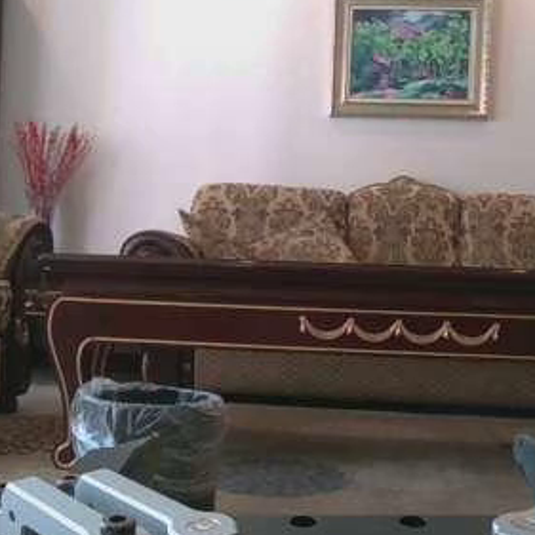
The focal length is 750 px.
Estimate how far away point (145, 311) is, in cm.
176.5
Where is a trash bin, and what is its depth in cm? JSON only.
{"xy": [111, 412], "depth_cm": 109.9}
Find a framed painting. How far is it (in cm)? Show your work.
Position in the image: (412, 50)
Opposite edges: (335, 53), (489, 56)
Size in pixels = sqrt((489 - 335)^2 + (56 - 53)^2) = 154 px
Real size ≈ 77.9 cm
Distance = focal length * real size / size in pixels = 750 * 77.9 / 154 = 379.4 cm
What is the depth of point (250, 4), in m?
3.892
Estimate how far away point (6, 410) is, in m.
2.466
